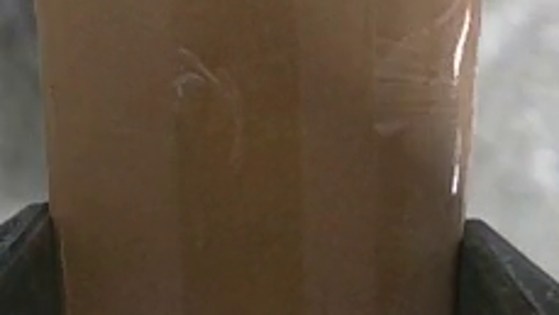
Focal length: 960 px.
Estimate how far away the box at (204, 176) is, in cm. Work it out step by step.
True span ≈ 5.7 cm
Edge pixels: (51, 174), (463, 182)
Span in pixels = √((463 − 51)² + (182 − 174)²) = 412 px
Distance from the camera = focal length × true span ÷ span in pixels = 960 × 5.7 ÷ 412 = 13.3 cm
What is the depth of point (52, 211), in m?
0.13
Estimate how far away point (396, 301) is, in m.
0.14
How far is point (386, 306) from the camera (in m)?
0.14
